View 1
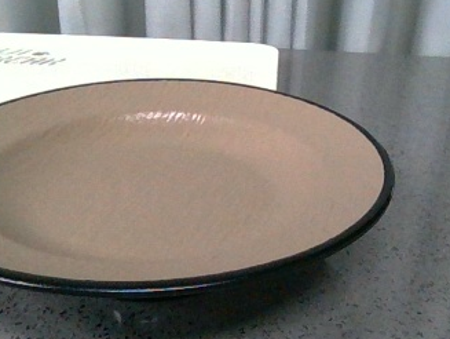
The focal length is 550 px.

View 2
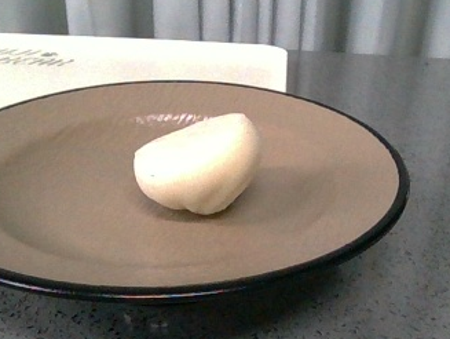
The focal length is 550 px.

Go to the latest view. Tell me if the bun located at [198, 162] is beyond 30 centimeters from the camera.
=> no
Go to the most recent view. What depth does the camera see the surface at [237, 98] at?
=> Estimated at 34.2 centimeters.
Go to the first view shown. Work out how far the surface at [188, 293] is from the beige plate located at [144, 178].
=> I get 14.7 centimeters.
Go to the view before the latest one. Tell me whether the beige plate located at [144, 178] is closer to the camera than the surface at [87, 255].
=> no
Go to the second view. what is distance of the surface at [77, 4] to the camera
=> Roughly 70.0 centimeters from the viewpoint.
